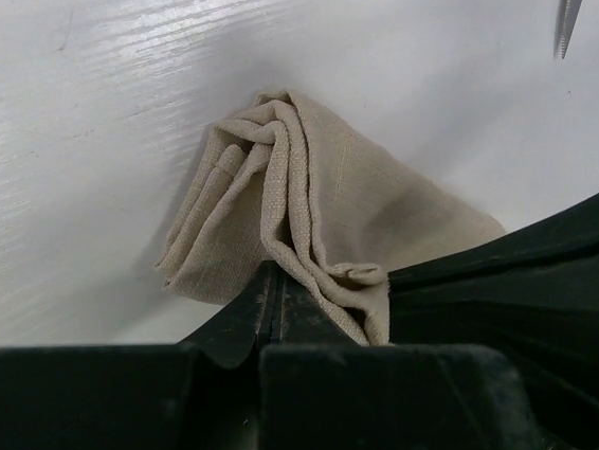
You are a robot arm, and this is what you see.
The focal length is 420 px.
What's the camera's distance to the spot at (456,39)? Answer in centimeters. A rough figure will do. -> 20 cm
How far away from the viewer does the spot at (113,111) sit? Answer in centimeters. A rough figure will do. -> 13 cm
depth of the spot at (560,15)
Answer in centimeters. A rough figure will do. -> 24 cm
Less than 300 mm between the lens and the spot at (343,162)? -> yes
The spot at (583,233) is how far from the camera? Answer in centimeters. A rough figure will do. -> 10 cm
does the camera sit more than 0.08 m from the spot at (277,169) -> yes
